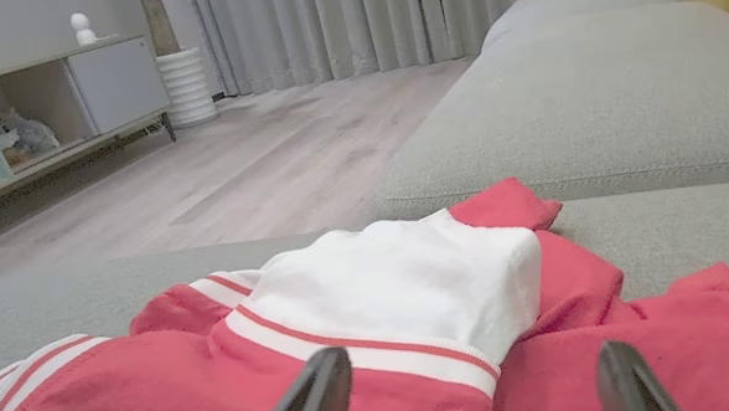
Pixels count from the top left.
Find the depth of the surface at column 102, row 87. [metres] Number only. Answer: 2.85
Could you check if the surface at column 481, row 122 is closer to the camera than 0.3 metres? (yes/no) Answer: No.
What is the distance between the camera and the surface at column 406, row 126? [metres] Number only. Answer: 2.43
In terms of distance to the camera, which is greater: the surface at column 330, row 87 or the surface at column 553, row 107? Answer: surface at column 330, row 87
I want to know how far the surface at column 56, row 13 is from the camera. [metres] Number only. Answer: 3.13
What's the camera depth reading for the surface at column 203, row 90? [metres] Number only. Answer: 3.55
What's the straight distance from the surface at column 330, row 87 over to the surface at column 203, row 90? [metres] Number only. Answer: 0.68
